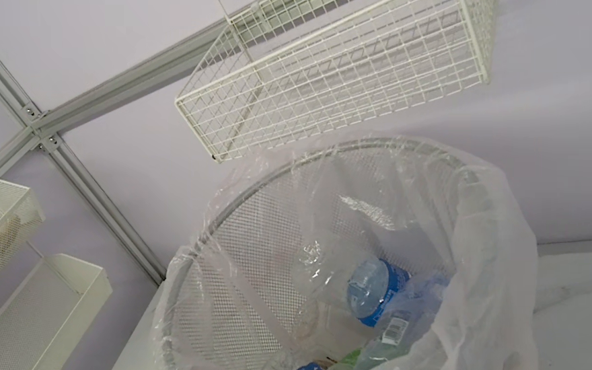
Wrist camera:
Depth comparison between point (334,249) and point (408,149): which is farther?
point (334,249)
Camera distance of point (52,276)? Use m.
approximately 0.740 m
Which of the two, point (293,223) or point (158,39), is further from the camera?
point (158,39)
